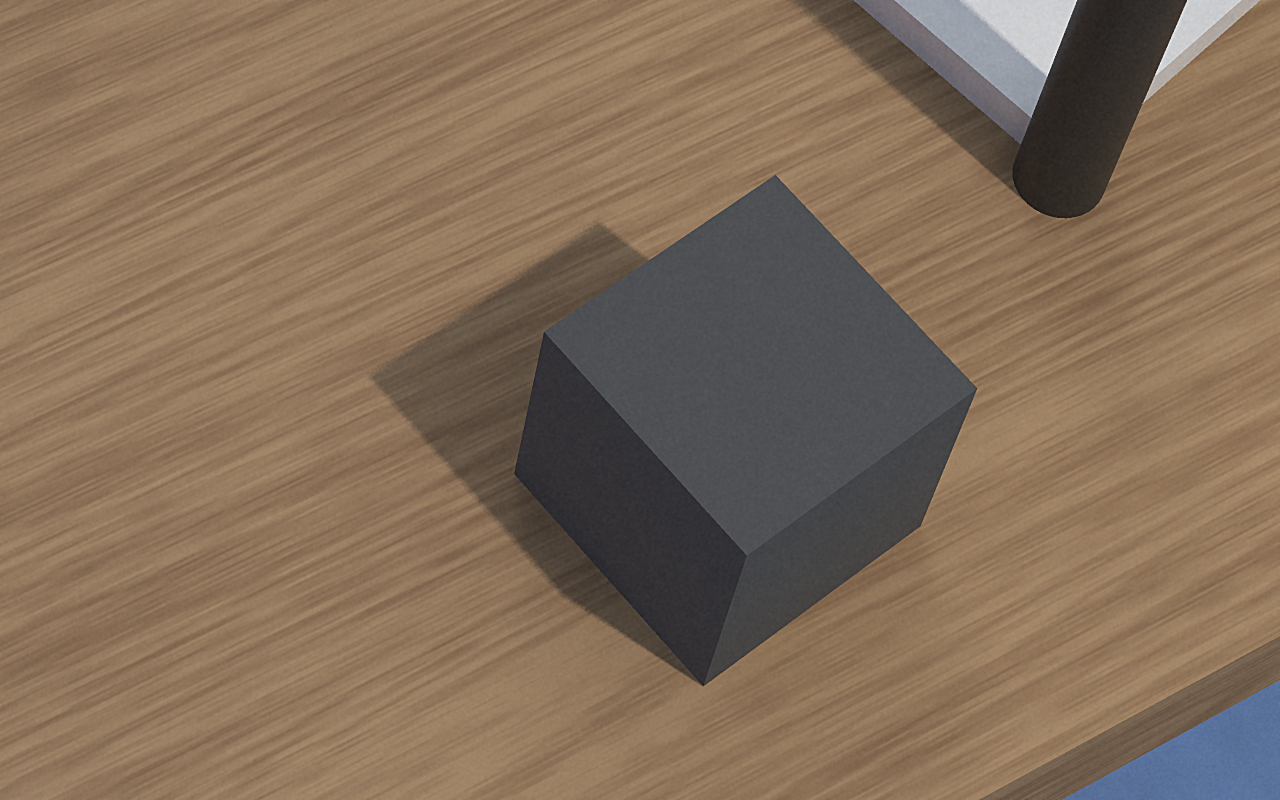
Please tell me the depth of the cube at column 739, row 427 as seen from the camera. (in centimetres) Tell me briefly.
58.6 cm, roughly.
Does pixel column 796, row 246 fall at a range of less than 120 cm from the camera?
yes
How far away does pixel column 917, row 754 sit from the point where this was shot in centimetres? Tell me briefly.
61.5 cm, roughly.
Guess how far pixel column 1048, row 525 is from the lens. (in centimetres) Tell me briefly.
I'd estimate 63.7 cm.
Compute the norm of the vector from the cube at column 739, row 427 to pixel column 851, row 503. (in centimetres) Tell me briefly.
~2.2 cm
